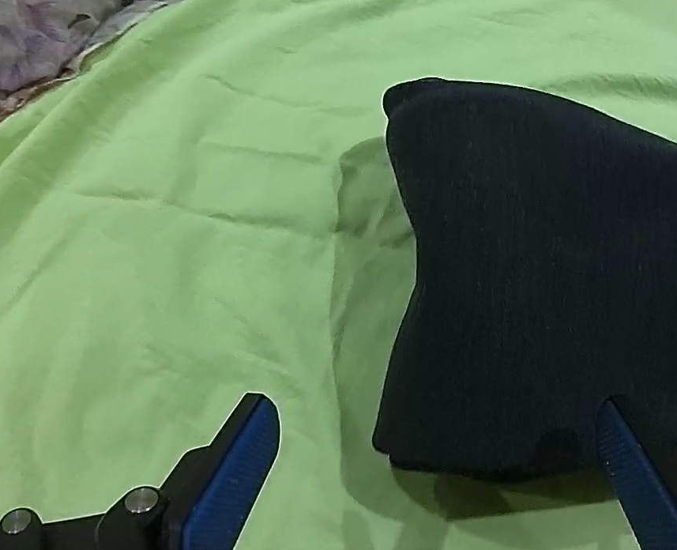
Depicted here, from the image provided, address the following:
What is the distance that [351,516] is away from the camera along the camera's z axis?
0.163m

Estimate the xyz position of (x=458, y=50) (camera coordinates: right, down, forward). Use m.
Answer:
(0.072, -0.144, 0.287)

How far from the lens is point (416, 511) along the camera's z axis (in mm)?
164

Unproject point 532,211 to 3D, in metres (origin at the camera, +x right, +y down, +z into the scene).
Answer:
(0.063, -0.021, 0.151)

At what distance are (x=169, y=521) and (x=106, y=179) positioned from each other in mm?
195

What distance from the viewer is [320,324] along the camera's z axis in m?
0.204

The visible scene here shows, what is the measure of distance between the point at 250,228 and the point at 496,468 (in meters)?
0.147

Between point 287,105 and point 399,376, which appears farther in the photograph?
point 287,105

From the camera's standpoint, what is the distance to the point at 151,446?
0.569ft

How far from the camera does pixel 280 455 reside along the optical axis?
17.5 cm

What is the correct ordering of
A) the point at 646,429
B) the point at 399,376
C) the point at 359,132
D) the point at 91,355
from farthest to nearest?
the point at 359,132 → the point at 91,355 → the point at 399,376 → the point at 646,429

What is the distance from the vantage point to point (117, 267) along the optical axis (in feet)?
0.676

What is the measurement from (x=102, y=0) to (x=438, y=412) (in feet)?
1.036

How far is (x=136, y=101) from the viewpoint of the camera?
248mm

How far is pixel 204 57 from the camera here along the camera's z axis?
268 mm

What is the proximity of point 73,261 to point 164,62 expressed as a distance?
0.427 ft

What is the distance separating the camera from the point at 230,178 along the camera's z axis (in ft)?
0.762

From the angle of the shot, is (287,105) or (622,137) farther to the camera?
(287,105)

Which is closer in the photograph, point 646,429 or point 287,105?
point 646,429

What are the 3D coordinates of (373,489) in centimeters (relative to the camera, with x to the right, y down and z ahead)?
(1.0, 7.8, 16.8)

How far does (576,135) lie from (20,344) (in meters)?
0.246

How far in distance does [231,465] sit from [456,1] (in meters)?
0.331

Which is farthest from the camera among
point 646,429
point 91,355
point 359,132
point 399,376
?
point 359,132
